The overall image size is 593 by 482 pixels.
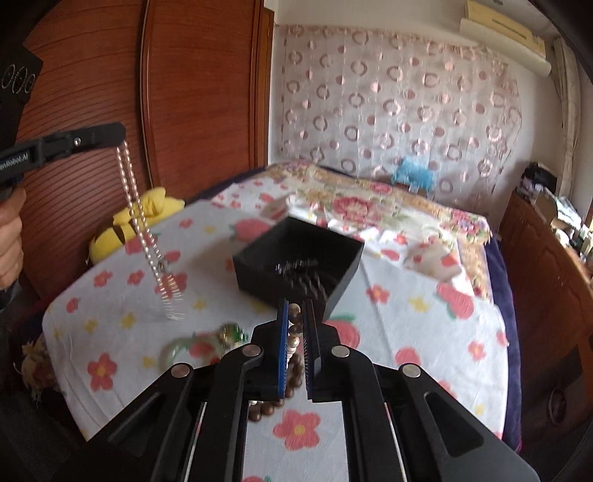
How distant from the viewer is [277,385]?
67 millimetres

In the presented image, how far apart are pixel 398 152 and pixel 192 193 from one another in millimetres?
1705

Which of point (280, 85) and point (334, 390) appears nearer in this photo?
point (334, 390)

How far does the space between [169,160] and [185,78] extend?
1.292ft

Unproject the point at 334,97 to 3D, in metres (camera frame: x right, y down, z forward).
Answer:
(0.353, -1.381, 1.713)

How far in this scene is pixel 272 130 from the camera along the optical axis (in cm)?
217.8

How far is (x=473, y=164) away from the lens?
55.05 inches

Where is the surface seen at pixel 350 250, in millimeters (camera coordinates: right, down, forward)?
(78, 1, 318)

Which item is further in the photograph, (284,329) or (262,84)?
(262,84)

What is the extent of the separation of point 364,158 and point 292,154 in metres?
0.757

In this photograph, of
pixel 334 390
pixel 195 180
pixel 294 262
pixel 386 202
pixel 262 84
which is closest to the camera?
pixel 334 390

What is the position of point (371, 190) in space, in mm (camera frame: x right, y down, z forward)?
(454, -359, 1287)

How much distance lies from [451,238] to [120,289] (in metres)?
1.263

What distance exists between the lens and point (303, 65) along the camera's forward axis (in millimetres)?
1635

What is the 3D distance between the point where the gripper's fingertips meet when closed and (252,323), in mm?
152

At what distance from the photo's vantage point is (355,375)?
2.58 inches

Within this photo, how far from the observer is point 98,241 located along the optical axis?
0.481 meters

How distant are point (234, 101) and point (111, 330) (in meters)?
1.234

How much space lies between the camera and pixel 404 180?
5.760ft

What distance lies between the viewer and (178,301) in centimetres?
27.8

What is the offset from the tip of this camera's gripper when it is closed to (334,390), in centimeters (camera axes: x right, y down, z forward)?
(1.2, 1.1, -6.2)

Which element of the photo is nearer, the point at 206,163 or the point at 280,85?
the point at 206,163

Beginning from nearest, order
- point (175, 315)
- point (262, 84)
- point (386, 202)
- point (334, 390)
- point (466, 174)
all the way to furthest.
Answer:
point (334, 390) → point (175, 315) → point (386, 202) → point (466, 174) → point (262, 84)

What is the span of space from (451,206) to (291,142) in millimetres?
1683

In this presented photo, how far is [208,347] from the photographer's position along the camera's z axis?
230mm

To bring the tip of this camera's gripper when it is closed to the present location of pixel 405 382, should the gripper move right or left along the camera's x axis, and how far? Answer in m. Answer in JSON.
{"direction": "right", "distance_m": 0.035}

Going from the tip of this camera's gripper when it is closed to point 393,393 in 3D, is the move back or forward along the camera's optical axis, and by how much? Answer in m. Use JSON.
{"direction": "back", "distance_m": 0.066}
